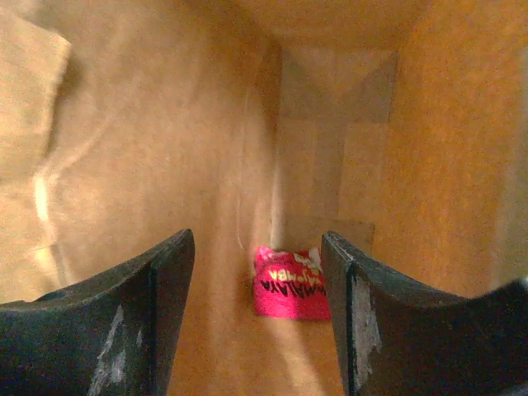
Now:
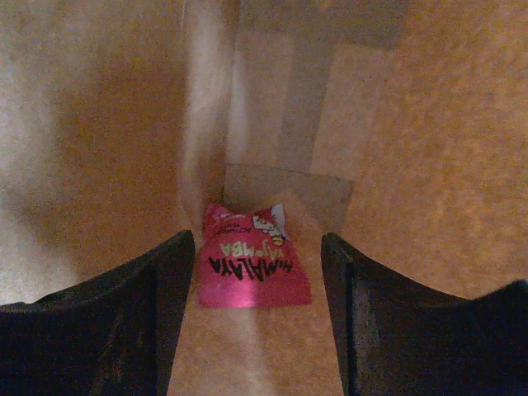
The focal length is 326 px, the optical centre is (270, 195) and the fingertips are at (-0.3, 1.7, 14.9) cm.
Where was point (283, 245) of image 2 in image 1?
[319, 275]
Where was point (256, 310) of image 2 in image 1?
[300, 320]
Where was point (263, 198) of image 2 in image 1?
[302, 241]
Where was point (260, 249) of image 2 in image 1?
[301, 276]
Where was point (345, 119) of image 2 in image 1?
[359, 175]
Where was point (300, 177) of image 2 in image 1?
[331, 223]
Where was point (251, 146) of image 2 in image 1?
[290, 201]
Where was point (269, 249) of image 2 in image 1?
[308, 277]
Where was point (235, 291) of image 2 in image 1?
[282, 304]
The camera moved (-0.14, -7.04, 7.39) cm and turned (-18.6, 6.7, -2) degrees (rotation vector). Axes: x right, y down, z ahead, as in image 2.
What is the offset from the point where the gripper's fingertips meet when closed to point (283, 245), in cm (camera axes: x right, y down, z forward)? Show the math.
Same point in image 1: (319, 275)
Lens distortion: small
Without the rotation = (319, 275) rotated by (18.6, -6.7, 2) degrees = (279, 168)
Parallax in y = 168 - 245 = -77 px
Pixels from centre = 168 - 195 = -27 px
Depth = (focal length * move down - pixels from centre * move ahead) / parallax = (326 * (-7.04) - (-27) * 7.39) / (-77) = (-2295.04 - (-199.53)) / (-77) = -2095.51 / (-77) = 27.2 cm
Right of the camera = (x - centre x) * depth / focal length = (283 - 270) * 27.2 / 326 = 1.1 cm
Down from the camera = (y - centre y) * depth / focal length = (245 - 195) * 27.2 / 326 = 4.2 cm
Offset = (right, down, depth) - fingertips = (1.1, 4.2, 27.2) - (-0.3, 1.7, 14.9) = (1.4, 2.5, 12.3) cm
Between the fingers? no
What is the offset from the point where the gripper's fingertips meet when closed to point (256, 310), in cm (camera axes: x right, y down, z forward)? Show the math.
Same point in image 1: (300, 320)
Lens distortion: small
Without the rotation = (300, 320) rotated by (18.6, -6.7, 2) degrees = (258, 208)
Parallax in y = 208 - 310 = -102 px
Pixels from centre = 208 - 195 = 13 px
Depth = (focal length * move down - pixels from centre * move ahead) / parallax = (326 * (-7.04) - 13 * 7.39) / (-102) = (-2295.04 - 96.07) / (-102) = -2391.11 / (-102) = 23.4 cm
Right of the camera = (x - centre x) * depth / focal length = (256 - 270) * 23.4 / 326 = -1.0 cm
Down from the camera = (y - centre y) * depth / focal length = (310 - 195) * 23.4 / 326 = 8.3 cm
Offset = (right, down, depth) - fingertips = (-1.0, 8.3, 23.4) - (-0.3, 1.7, 14.9) = (-0.7, 6.6, 8.5) cm
Between the fingers? no
